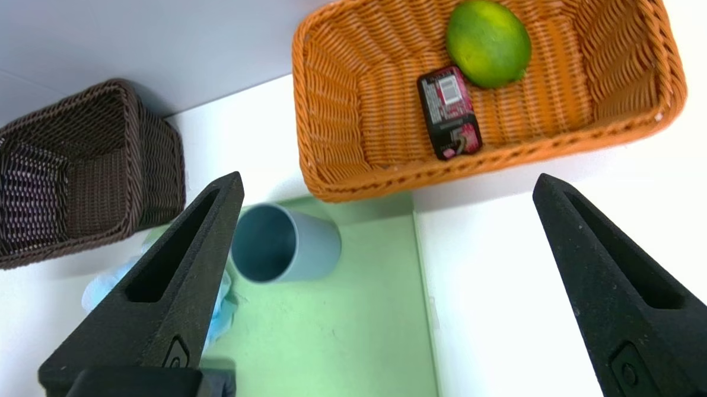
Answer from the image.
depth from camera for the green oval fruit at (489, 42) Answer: 0.329 m
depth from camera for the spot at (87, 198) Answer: 0.588 m
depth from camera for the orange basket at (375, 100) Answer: 0.427 m
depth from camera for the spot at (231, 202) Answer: 0.107 m
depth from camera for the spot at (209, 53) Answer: 0.436 m
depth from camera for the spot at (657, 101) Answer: 0.263 m
